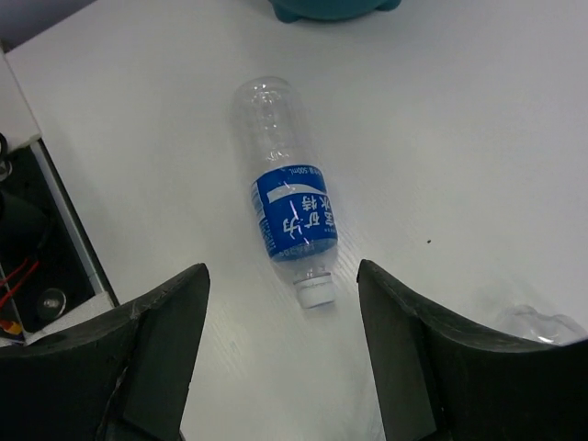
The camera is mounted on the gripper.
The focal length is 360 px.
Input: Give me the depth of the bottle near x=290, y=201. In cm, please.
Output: ~29.3cm
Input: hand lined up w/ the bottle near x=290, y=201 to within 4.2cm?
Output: no
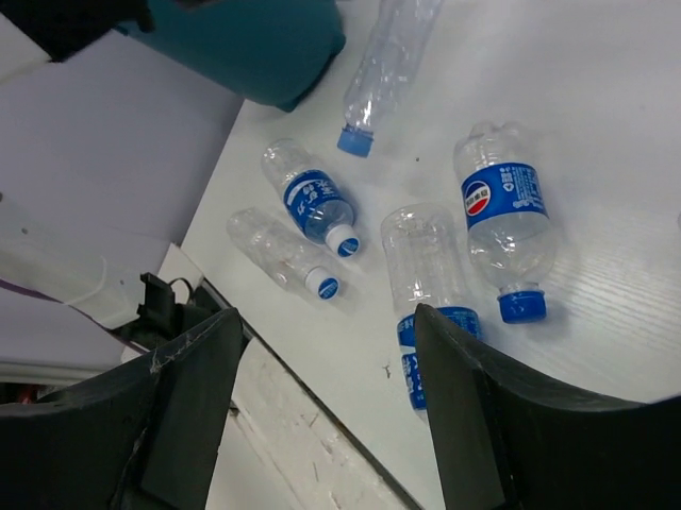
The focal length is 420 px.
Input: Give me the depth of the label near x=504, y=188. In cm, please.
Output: ~30.0cm
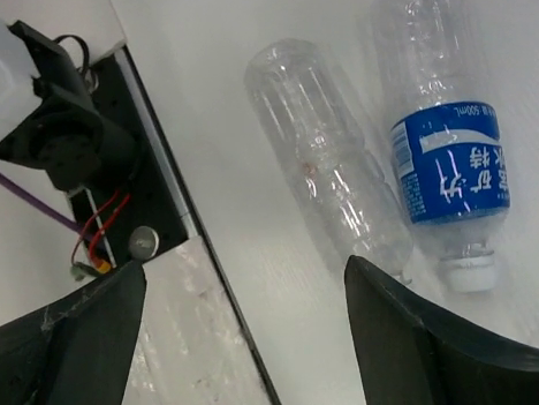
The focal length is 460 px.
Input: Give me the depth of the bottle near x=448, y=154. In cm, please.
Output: ~27.5cm
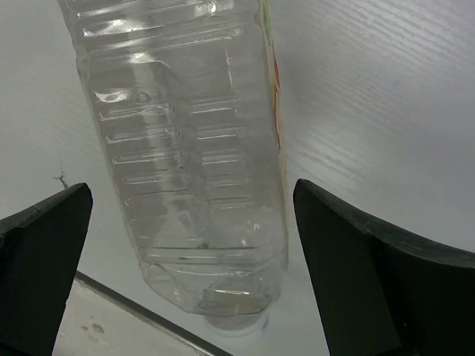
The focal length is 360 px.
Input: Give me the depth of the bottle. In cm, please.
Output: ~19.3cm
